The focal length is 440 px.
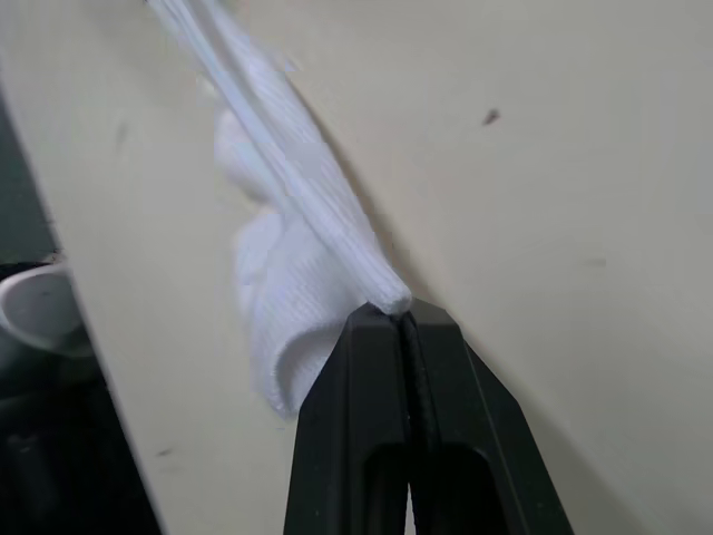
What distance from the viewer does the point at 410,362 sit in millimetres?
71

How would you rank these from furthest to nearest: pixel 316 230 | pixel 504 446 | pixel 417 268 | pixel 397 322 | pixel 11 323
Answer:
pixel 11 323 → pixel 417 268 → pixel 316 230 → pixel 397 322 → pixel 504 446

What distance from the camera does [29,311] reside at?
300 mm

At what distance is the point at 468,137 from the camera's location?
0.475 ft

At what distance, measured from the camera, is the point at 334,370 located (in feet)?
0.225

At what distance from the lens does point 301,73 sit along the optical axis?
0.168 m

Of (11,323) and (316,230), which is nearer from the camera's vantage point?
(316,230)

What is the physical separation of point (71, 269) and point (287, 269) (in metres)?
0.116

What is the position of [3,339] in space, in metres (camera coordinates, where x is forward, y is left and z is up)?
(0.288, 0.238, -0.050)

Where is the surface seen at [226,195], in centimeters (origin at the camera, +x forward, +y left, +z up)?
(16.0, 4.8, 2.5)

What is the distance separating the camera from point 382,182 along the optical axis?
14.6 centimetres

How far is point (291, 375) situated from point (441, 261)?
58 millimetres

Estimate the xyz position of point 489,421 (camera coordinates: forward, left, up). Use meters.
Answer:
(0.061, -0.019, -0.022)

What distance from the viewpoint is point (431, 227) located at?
0.137m

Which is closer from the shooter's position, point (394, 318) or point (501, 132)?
point (394, 318)

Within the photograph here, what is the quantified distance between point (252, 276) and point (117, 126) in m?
0.112

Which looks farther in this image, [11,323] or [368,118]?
[11,323]

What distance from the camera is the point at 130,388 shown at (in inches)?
5.91

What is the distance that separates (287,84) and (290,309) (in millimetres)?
106

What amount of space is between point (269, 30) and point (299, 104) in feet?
0.154

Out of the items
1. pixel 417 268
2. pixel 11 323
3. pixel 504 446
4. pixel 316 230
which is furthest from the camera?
pixel 11 323

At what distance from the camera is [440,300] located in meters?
0.127

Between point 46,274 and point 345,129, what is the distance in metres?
0.280
